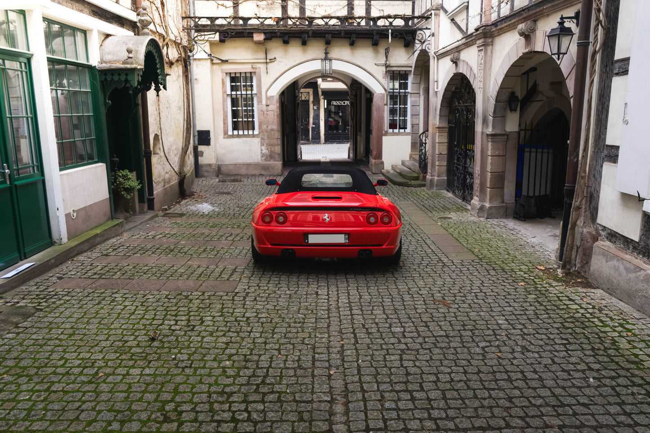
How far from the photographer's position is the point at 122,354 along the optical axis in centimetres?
441

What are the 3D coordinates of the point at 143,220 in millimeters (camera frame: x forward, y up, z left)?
(10023, -69, 3462)

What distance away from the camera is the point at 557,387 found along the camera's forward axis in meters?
3.90

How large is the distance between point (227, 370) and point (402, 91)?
1573cm

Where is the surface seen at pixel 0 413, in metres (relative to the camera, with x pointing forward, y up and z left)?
(3.52, -1.32, 2.17)

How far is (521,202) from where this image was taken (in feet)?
34.1

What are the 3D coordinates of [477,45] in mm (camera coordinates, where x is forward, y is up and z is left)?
(10922, 3566, -3163)

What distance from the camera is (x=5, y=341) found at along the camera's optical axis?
15.2 ft

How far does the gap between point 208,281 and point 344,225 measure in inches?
71.2

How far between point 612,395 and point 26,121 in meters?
7.18

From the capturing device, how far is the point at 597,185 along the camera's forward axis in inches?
249

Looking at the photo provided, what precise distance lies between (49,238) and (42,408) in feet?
14.2

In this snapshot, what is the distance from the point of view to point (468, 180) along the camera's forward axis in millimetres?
12359

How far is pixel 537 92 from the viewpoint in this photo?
1060 centimetres

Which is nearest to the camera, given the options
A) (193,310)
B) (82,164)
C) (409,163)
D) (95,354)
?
(95,354)

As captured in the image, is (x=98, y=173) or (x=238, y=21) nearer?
(x=98, y=173)

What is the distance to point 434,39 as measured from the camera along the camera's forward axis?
46.9ft

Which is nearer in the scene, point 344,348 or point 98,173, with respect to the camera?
point 344,348

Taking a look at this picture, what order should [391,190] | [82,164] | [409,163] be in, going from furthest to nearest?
[409,163] > [391,190] > [82,164]

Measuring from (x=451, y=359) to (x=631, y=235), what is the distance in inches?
109

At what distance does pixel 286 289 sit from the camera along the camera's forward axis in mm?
6129

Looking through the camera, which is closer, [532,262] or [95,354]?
[95,354]

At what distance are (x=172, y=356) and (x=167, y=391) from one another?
23.1 inches
